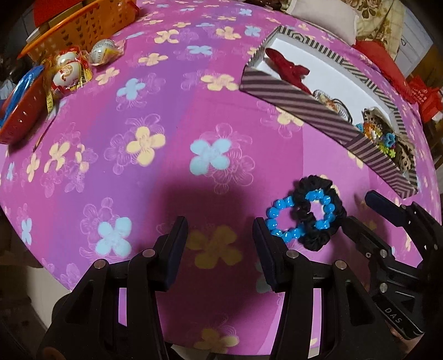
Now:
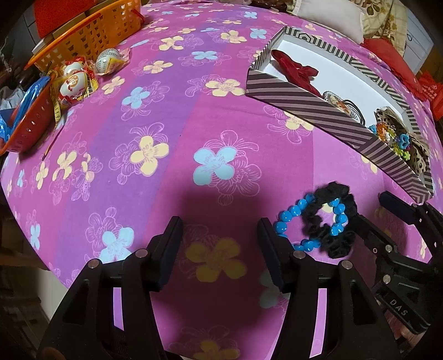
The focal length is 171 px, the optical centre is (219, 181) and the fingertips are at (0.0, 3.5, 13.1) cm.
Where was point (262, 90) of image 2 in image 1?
[256, 86]
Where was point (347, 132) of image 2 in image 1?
[335, 129]
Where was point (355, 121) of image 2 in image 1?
[343, 119]
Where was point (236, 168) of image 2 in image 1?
[231, 159]
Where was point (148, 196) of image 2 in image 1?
[145, 186]
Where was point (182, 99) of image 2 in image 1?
[178, 92]
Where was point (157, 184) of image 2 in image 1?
[154, 174]
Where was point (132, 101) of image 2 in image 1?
[127, 92]
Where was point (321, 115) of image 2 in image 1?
[311, 112]
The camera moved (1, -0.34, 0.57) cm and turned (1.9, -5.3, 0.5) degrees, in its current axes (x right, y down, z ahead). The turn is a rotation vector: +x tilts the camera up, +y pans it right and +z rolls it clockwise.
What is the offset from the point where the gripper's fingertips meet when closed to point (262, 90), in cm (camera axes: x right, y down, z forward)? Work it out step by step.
In image 1: (256, 86)
Lens distortion: too large to triangulate
Depth ≈ 15.4 cm
Right of the camera ≈ 4.5 cm
Down from the camera ≈ -9.4 cm
Offset = (right, down, depth) - fingertips = (4.5, -9.4, 15.4) - (0.0, 3.5, 13.1) = (4.5, -12.9, 2.3) cm
Between the fingers? no
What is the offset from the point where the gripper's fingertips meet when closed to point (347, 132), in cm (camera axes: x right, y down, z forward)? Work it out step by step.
In image 1: (335, 129)
Lens distortion: too large to triangulate
Depth ≈ 13.7 cm
Right of the camera ≈ 13.5 cm
Down from the camera ≈ -5.2 cm
Offset = (right, down, depth) - fingertips = (13.5, -5.2, 13.7) - (0.0, 3.5, 13.1) = (13.5, -8.7, 0.6) cm
Between the fingers? no
